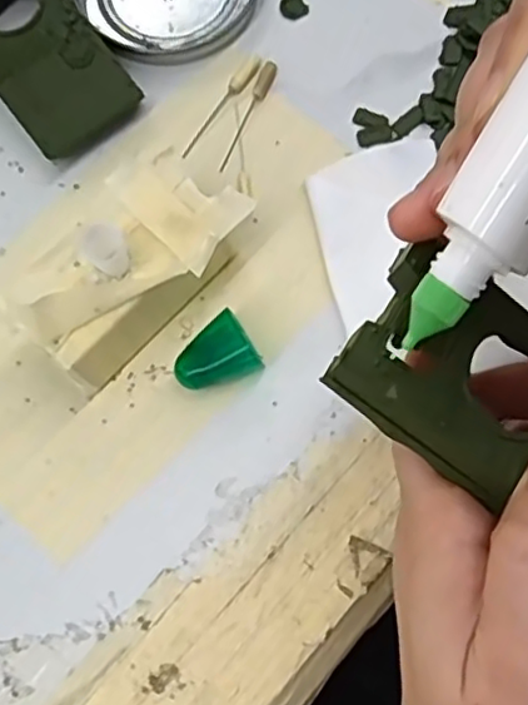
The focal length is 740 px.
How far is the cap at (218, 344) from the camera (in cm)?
27.2
